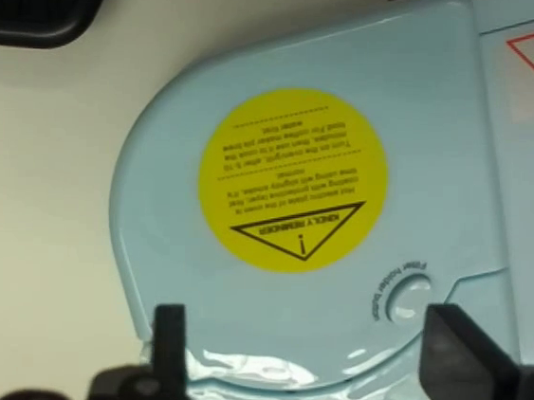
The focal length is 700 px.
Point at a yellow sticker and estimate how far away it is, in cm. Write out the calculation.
Position in the image: (293, 181)
Opposite edges: (197, 180), (387, 180)
Apparent size = 387 - 197 = 190 px
True size: about 6.5 cm
Depth = focal length * true size / apparent size = 700 * 6.5 / 190 = 23.9 cm
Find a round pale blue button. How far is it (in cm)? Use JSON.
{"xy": [408, 299], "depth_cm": 24.9}
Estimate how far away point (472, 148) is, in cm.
23.4
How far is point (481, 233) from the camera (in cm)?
24.2
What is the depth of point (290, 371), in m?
0.26
